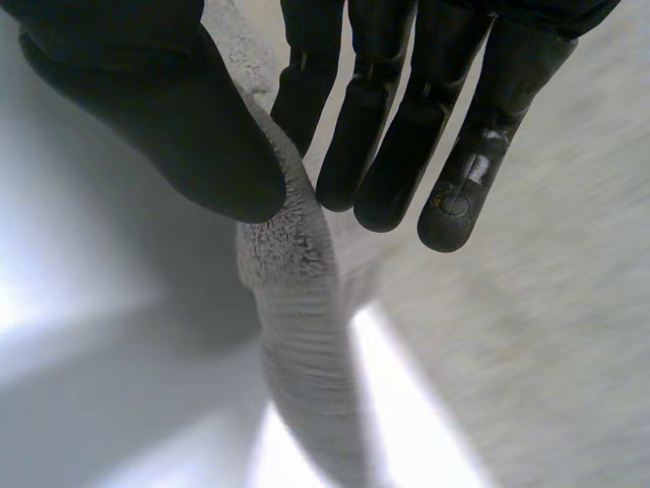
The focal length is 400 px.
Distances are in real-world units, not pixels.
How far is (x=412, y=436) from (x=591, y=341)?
27.2cm

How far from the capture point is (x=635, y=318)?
0.504m

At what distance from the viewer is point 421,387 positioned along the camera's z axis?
60.0 centimetres

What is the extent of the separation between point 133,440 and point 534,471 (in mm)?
572

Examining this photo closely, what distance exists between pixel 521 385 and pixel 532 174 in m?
0.295

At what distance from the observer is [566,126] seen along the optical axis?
1.711 feet

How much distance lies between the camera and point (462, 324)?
0.587 metres

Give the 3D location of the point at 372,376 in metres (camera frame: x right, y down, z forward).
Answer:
(0.062, 0.166, 0.489)

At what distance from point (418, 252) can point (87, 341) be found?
474mm

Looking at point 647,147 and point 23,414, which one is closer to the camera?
point 23,414

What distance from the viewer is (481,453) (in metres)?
0.587

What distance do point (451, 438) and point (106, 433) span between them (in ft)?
1.654

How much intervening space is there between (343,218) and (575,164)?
13.03 inches

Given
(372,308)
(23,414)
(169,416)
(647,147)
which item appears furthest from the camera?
(372,308)

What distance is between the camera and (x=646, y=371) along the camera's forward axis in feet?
1.648

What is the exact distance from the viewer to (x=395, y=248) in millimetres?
620

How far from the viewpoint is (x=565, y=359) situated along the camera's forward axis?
0.537 metres

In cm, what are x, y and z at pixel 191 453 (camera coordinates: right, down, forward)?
(-7.8, 12.8, 23.8)

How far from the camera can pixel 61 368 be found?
20.8 centimetres

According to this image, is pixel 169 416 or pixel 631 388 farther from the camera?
pixel 631 388

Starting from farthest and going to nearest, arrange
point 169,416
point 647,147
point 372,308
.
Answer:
point 372,308, point 647,147, point 169,416

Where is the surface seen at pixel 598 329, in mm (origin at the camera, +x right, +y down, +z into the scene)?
(364, 117, 520)

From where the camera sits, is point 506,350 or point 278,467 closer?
point 278,467
